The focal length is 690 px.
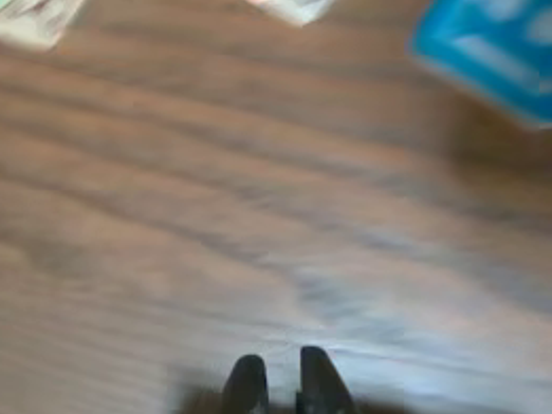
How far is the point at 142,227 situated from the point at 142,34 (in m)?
0.051

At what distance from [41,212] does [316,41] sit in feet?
0.304

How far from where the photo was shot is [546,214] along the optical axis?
0.495ft

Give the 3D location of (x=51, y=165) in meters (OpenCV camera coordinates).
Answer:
(-0.063, -0.012, 0.193)

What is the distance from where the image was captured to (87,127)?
0.616ft

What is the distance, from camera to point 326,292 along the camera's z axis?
0.169m

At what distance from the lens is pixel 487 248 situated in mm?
156

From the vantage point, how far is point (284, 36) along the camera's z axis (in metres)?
0.167

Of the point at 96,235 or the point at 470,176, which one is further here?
the point at 96,235

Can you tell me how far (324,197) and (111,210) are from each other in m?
0.060

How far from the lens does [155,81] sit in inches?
7.09

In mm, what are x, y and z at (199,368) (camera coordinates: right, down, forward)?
(-20, 42, 182)

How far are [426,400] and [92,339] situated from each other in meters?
0.091

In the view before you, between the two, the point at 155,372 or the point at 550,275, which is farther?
the point at 155,372

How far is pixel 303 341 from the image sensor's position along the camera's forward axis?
0.172 m

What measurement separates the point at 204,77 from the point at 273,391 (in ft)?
0.345

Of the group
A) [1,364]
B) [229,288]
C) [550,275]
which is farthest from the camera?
[1,364]

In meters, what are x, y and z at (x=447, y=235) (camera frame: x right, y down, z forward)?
(0.039, 0.006, 0.158)

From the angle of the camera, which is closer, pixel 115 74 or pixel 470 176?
pixel 470 176

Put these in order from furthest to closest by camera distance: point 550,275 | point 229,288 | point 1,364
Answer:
point 1,364 > point 229,288 > point 550,275

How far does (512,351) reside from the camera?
15.6 cm

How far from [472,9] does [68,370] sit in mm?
144

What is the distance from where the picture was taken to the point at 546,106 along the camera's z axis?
0.121 metres
